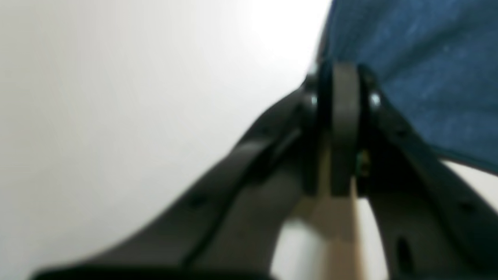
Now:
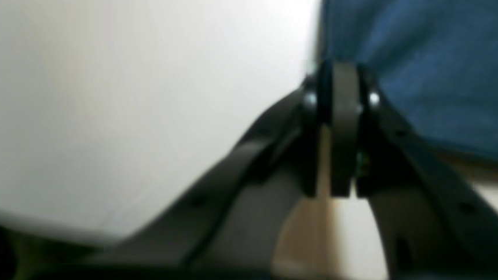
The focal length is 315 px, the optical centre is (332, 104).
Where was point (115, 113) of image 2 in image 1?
out of view
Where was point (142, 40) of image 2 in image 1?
[100, 180]
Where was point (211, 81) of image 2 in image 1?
hidden
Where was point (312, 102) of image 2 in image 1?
on the gripper
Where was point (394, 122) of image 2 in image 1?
on the gripper
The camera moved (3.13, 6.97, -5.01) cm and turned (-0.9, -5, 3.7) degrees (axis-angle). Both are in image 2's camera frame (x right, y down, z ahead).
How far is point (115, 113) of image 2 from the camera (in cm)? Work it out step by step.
Same point in image 1: out of view, so can't triangulate
Depth by eye ≈ 17.3 cm
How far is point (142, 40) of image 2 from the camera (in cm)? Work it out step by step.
Same point in image 1: (100, 180)
Lens distortion: small
Corrected for the turn = (100, 180) rotated by (0.9, 5, -3.7) degrees = (145, 184)
Shift in y = 184 - 40 = 144 px
Pixels from centre = 184 - 104 = 80 px
Depth = (focal length * move down - pixels from centre * move ahead) / shift = (315 * 6.97 - 80 * (-5.01)) / 144 = (2195.55 - (-400.8)) / 144 = 2596.35 / 144 = 18.0 cm
